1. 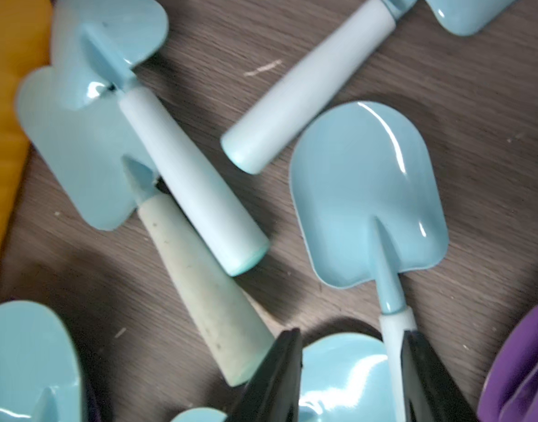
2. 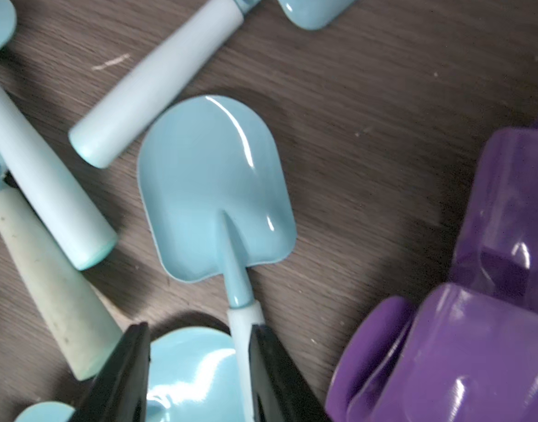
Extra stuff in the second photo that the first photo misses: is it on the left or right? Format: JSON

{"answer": "right"}

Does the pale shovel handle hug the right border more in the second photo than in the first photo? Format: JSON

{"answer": "no"}

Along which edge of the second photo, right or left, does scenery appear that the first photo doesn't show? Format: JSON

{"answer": "right"}

